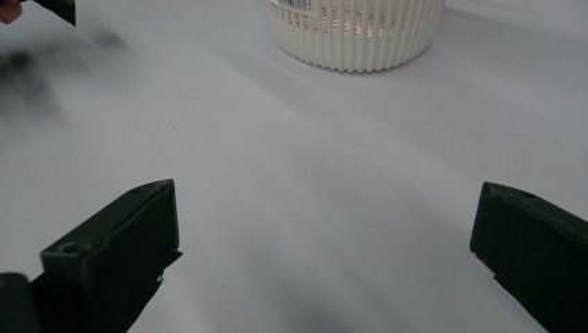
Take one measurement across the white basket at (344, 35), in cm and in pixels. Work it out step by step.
Actual span ≈ 12.8 cm
Edges: (273, 36), (431, 36)
Span in pixels = 431 - 273 = 158 px
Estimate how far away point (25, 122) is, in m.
0.246
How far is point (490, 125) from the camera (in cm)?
18.9
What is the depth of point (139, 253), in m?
0.071
